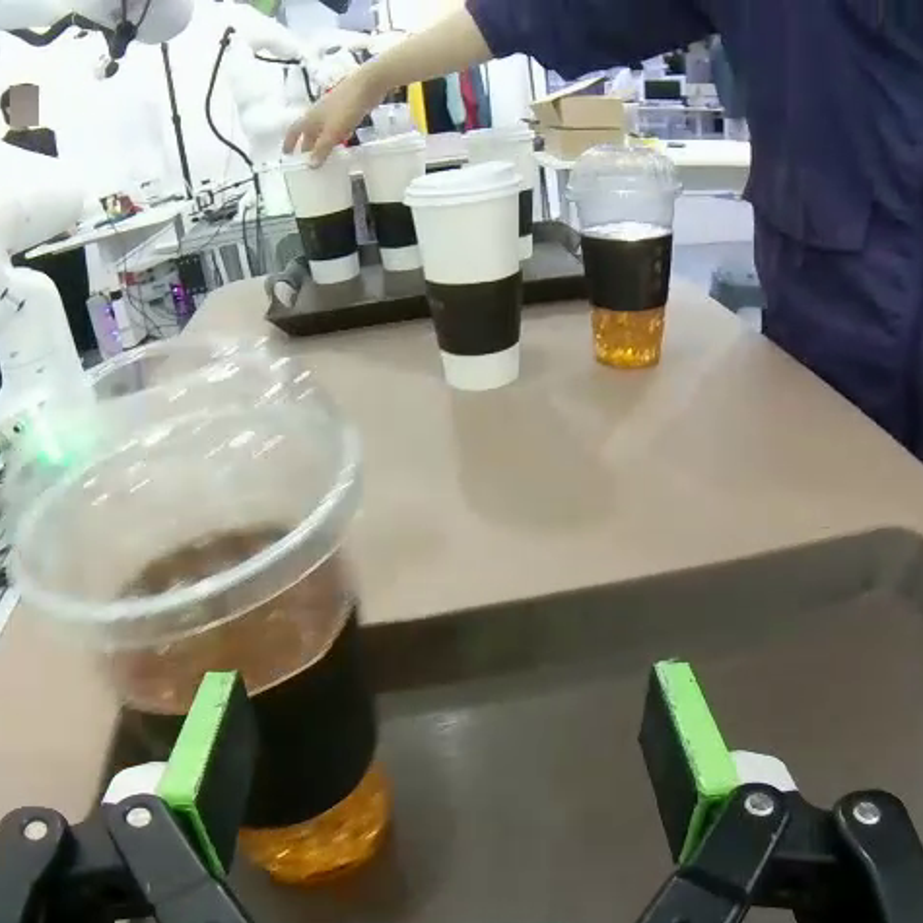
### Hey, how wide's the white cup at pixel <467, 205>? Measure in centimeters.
about 6.9cm

